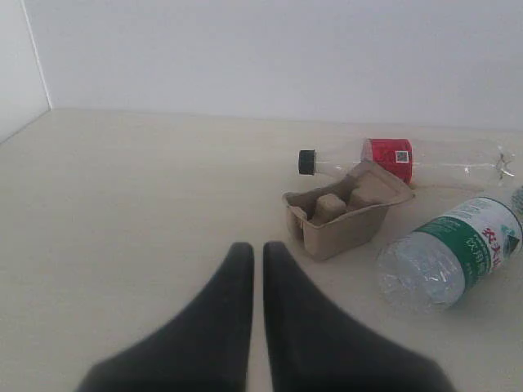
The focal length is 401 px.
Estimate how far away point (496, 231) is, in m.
0.35
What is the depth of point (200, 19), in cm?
61.4
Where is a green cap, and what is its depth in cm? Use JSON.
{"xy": [518, 199], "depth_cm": 47.6}
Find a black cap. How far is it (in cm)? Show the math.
Pixel: (306, 162)
Edge pixels: (306, 150), (306, 174)
Apparent size = 174 − 150 = 24 px
True size ≈ 3.1 cm
Depth = focal length × true size / apparent size = 401 × 3.1 / 24 = 51.8 cm
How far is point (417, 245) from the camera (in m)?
0.33
